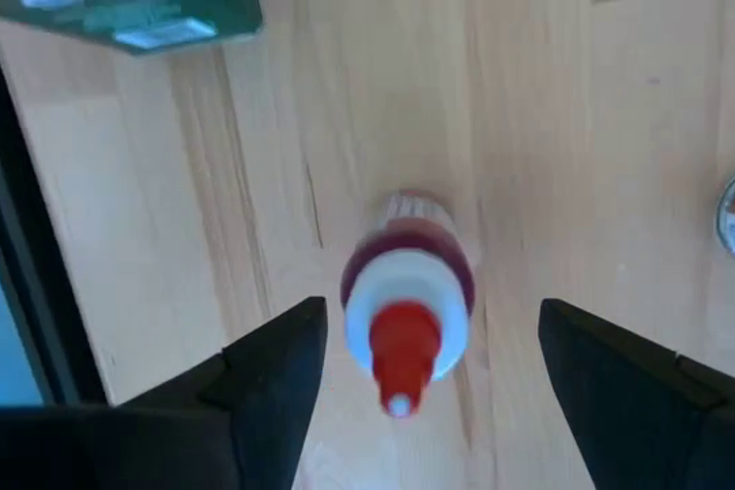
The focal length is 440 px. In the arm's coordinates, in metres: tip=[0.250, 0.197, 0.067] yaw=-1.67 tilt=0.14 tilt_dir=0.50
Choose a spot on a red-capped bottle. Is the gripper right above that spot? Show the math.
Red-capped bottle: pixel (406, 296)
Going straight down, the gripper lands at: (439, 318)
Offset right in the image ≈ -0.007 m
Offset up in the image ≈ 0.013 m
Image right, in the arm's axes = (cos(yaw), sin(yaw)) = (cos(-1.67), sin(-1.67)) = (-0.099, -0.995)
Image up, in the arm's axes = (-sin(yaw), cos(yaw)) = (0.995, -0.099)
Move = offset right × image right + offset up × image up = -0.007 × (-0.099, -0.995) + 0.013 × (0.995, -0.099) = (0.014, 0.006) m
Goal = tip + move = (0.250, 0.197) + (0.014, 0.006) = (0.264, 0.203) m
Length of the move = √(0.014² + 0.006²) = 0.015 m
Lined up (within 0.02 m)? 0.015 < 0.02, so yes
